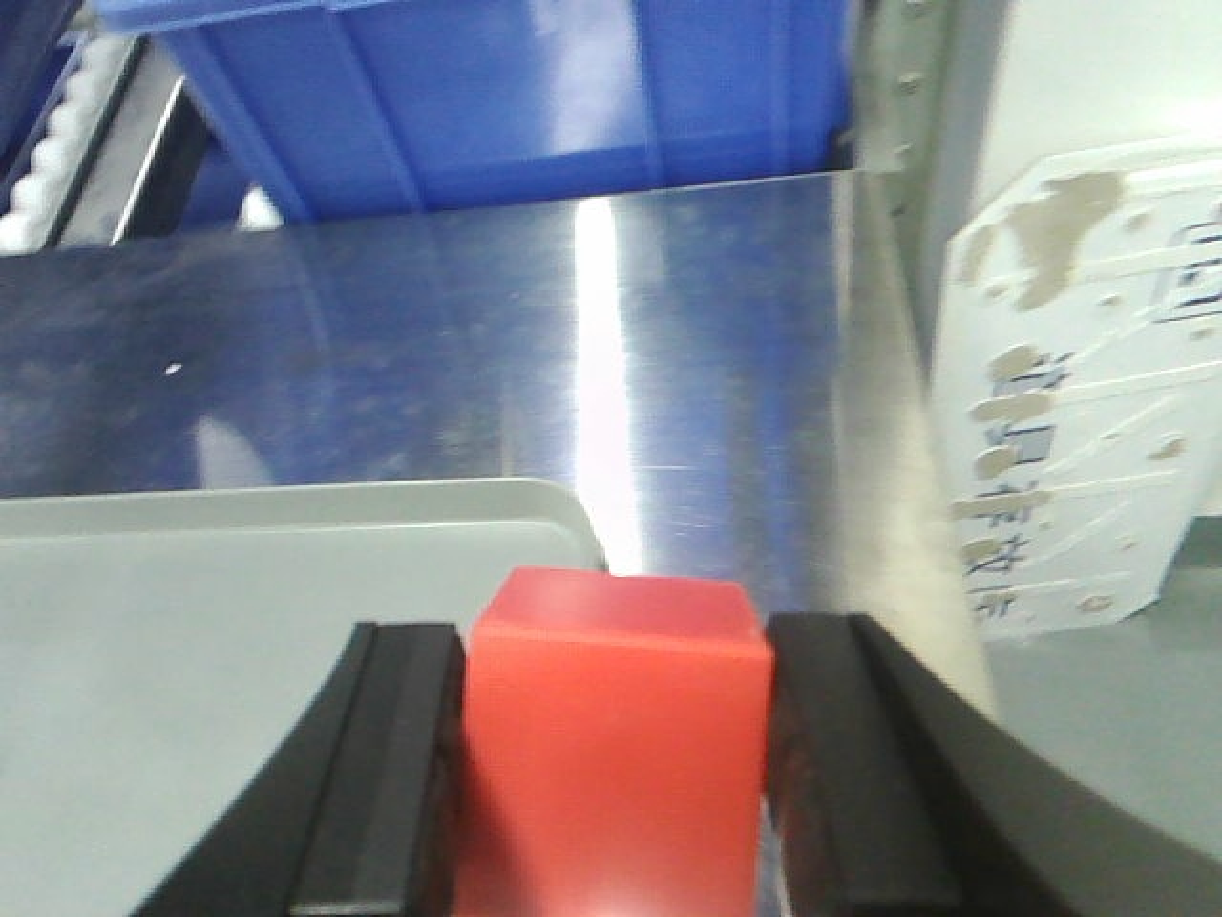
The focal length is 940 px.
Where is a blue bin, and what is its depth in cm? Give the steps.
Position in the image: (358, 106)
Opposite edges: (205, 110), (844, 110)
Size in the image = 844 - 205 = 639 px
Actual size: about 32.1 cm
Distance from the camera = focal length * actual size / size in the image = 940 * 32.1 / 639 = 47.2 cm
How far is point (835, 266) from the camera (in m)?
0.45
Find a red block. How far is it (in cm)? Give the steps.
Position in the image: (617, 698)
Opposite edges: (466, 741), (762, 754)
Size in the image = sqrt((762 - 466)^2 + (754 - 741)^2) = 296 px
Actual size: about 3.2 cm
Distance from the camera = focal length * actual size / size in the image = 940 * 3.2 / 296 = 10.2 cm
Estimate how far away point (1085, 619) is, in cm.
117.4
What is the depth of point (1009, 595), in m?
1.13
